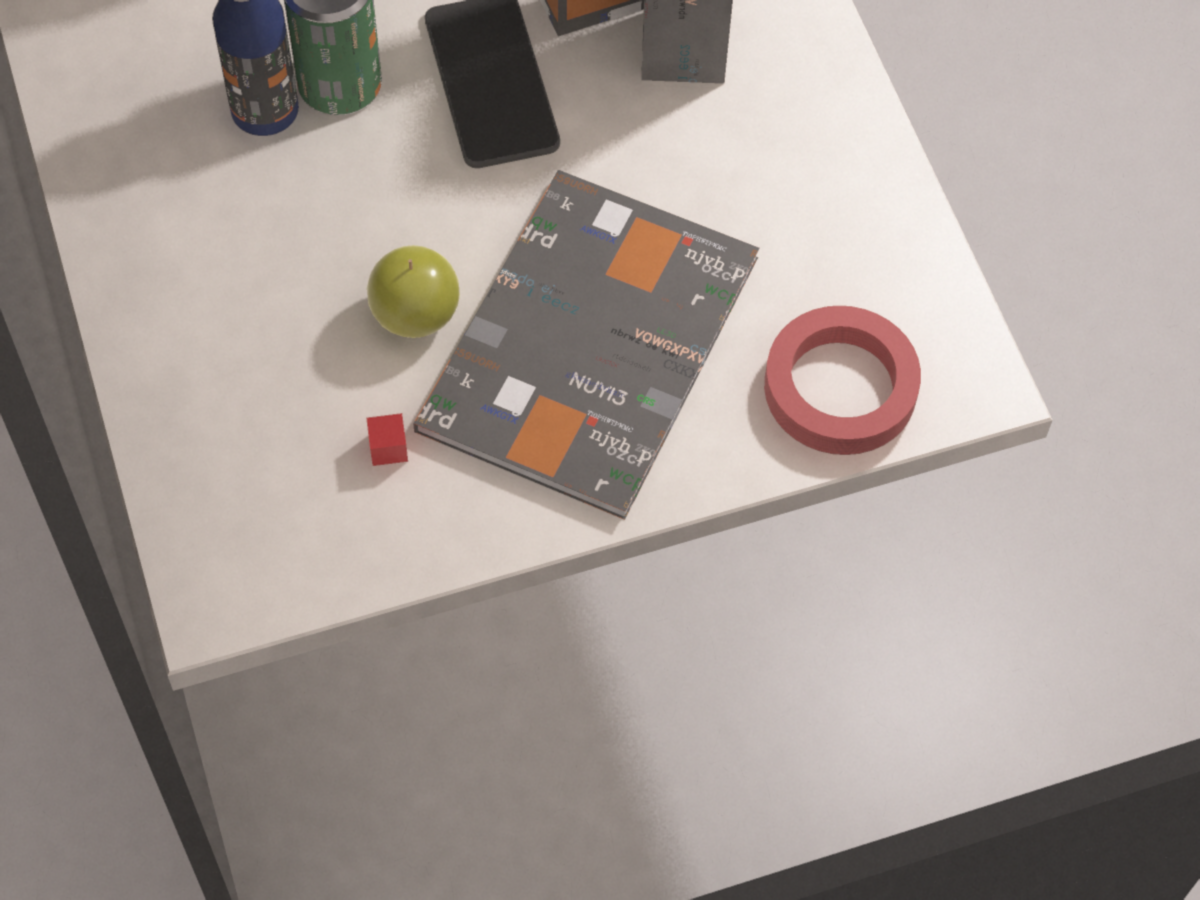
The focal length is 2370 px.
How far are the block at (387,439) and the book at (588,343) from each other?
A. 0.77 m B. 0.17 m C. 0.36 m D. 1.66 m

B. 0.17 m

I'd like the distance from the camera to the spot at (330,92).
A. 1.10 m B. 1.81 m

B. 1.81 m

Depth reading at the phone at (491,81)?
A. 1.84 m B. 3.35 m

A. 1.84 m

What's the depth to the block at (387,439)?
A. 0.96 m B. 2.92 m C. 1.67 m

C. 1.67 m

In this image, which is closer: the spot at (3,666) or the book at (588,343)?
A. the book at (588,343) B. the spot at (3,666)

A. the book at (588,343)

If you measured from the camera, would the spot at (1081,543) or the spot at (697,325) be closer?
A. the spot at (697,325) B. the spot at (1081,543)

A. the spot at (697,325)

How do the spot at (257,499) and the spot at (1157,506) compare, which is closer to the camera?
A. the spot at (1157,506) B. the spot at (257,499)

B. the spot at (257,499)

